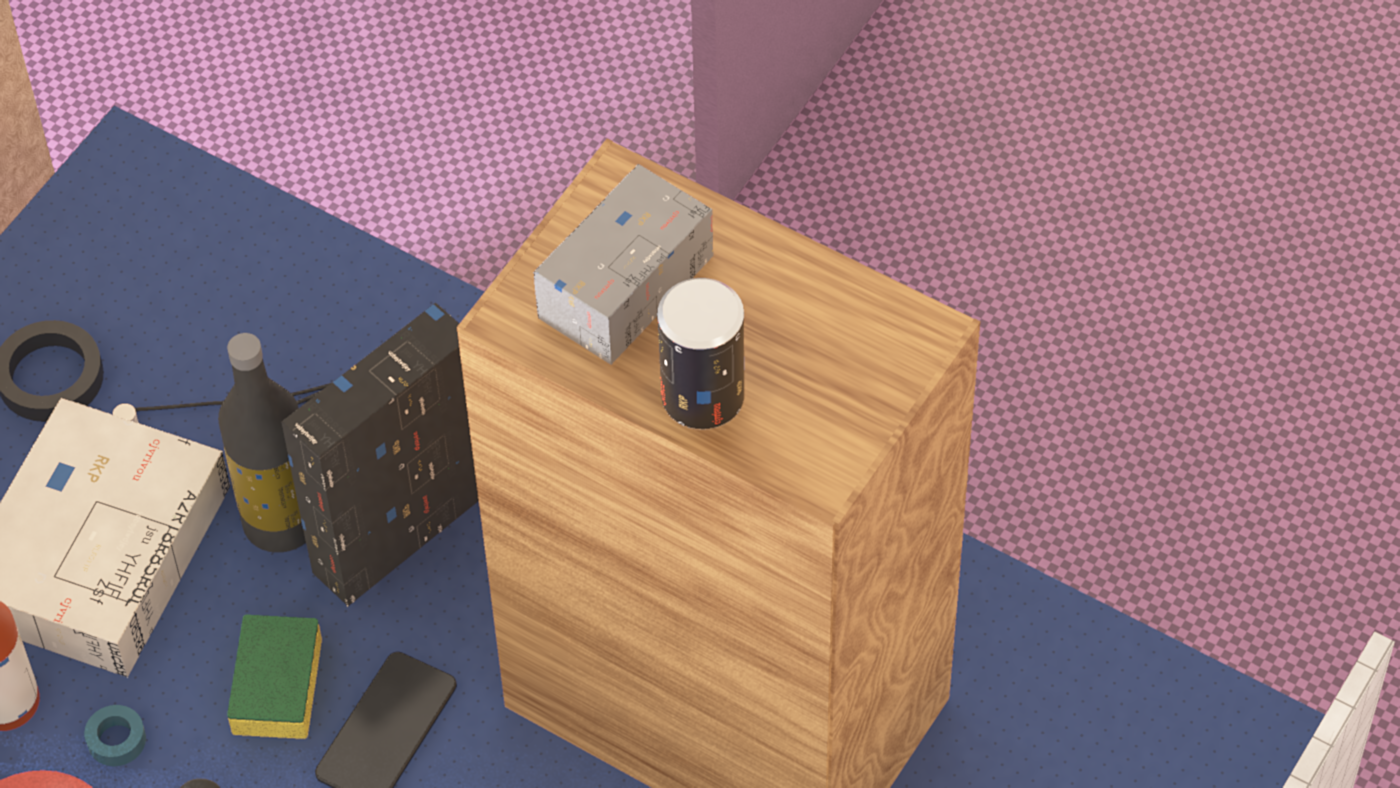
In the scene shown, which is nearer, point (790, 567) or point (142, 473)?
point (790, 567)

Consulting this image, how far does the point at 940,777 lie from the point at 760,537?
583 millimetres

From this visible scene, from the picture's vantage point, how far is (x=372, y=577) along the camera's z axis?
354.6 cm

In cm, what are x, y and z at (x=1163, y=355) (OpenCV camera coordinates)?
(59.3, -4.9, 471.3)

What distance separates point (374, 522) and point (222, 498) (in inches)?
8.28

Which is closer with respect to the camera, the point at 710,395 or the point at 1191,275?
the point at 710,395

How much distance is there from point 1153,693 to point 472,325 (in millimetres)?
870

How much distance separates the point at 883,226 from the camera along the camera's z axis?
4.83 meters

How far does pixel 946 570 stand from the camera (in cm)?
324.0

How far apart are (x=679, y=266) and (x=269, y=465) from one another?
2.154 ft

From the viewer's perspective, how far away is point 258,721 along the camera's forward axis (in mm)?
3446

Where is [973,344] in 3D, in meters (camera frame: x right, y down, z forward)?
(0.221, -0.040, 2.971)

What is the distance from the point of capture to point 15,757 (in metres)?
3.46

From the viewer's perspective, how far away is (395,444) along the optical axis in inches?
134.36

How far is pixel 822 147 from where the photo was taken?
490.6 centimetres

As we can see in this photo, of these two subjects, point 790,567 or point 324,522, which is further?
point 324,522

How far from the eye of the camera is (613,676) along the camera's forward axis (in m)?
3.29
